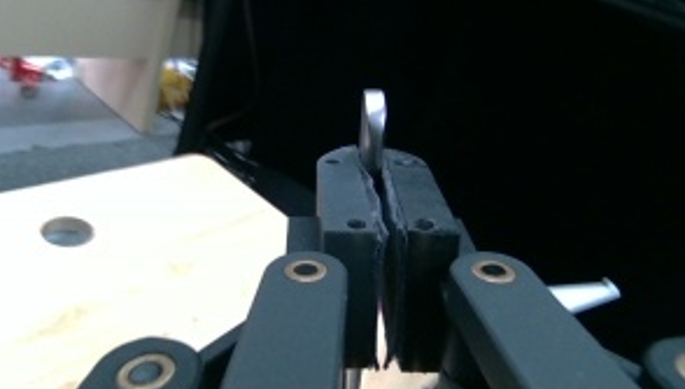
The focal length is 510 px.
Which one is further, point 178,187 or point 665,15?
point 665,15

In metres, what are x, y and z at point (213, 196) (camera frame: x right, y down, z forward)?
(-0.167, 0.002, 0.646)

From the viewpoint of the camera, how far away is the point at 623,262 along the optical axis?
1.09m

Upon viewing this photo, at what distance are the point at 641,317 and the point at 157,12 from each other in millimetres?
1762

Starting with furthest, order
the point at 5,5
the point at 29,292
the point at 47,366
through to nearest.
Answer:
the point at 5,5 > the point at 29,292 > the point at 47,366

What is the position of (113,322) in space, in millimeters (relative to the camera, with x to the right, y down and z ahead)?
(-197, 109, 432)

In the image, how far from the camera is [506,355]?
0.06m

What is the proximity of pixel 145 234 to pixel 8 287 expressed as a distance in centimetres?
14.4

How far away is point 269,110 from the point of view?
63.24 inches

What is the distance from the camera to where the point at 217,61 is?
1.56 meters

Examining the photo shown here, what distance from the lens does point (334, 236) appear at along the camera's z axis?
0.08m

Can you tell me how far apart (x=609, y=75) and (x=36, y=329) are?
3.473ft

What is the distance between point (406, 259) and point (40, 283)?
0.46 m

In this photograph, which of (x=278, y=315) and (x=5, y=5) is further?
(x=5, y=5)

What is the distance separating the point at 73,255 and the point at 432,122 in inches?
37.78

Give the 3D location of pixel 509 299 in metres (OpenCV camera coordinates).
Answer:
(0.022, 0.014, 0.068)

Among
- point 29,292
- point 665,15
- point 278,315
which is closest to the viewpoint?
point 278,315

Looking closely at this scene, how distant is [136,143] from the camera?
200.2 centimetres

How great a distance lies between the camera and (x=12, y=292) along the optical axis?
1.381 ft

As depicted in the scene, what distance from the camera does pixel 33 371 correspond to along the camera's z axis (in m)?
0.37

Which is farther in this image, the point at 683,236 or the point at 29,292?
the point at 683,236

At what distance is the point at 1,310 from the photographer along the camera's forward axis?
40.3 cm

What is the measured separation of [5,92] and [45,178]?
0.66 metres
